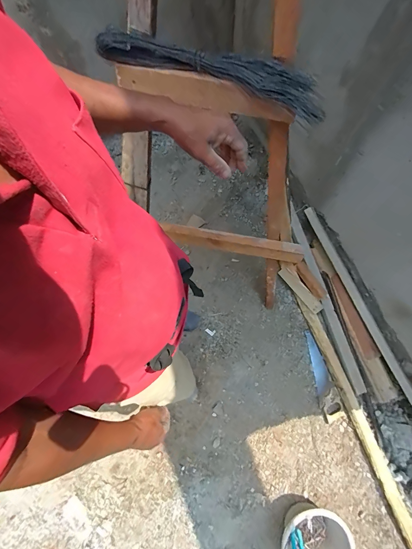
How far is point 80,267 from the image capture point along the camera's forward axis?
21.9 centimetres

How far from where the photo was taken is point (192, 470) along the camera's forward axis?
1.23m

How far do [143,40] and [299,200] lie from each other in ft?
3.73

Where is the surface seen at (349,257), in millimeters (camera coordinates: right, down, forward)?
(662, -78, 1272)

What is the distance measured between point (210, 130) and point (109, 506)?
1.54 m

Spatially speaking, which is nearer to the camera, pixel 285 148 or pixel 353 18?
pixel 285 148

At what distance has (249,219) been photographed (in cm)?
154.7

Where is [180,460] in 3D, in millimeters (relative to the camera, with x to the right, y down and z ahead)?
(-114, 839, 1238)

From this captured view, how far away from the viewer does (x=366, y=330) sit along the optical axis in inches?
50.45

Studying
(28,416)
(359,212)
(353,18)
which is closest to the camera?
(28,416)

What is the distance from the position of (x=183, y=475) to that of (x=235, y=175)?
1567mm

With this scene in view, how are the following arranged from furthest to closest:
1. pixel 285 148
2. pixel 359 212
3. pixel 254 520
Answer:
pixel 254 520 → pixel 359 212 → pixel 285 148

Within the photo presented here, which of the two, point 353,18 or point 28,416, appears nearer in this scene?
point 28,416

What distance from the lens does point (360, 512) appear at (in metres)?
1.21

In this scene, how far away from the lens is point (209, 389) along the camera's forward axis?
129.0 centimetres

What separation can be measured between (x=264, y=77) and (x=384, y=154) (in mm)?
574

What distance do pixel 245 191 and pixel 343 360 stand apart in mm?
1034

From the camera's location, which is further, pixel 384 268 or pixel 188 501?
pixel 188 501

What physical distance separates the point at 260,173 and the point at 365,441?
146.0 cm

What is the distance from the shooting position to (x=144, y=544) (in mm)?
1181

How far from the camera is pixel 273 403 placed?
1281 millimetres

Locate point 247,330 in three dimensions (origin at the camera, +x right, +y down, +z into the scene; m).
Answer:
(0.202, 0.275, 1.350)

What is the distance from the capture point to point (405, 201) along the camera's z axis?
2.854ft
